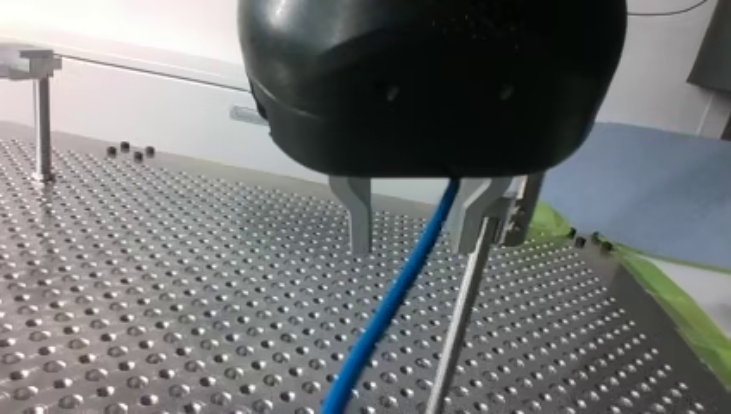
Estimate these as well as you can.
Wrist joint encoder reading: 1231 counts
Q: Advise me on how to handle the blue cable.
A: Grip it gently and avoid kinking it or pulling it hard.
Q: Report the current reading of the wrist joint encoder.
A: 1231 counts
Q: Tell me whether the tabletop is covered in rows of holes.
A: Yes, the metal tabletop is covered in rows of holes.
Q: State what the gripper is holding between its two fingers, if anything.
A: Nothing, the fingers are apart
Q: How far is the thin post at (457, 318) from where the picture was taken (mm)?
A: Its depth is about 224 mm.
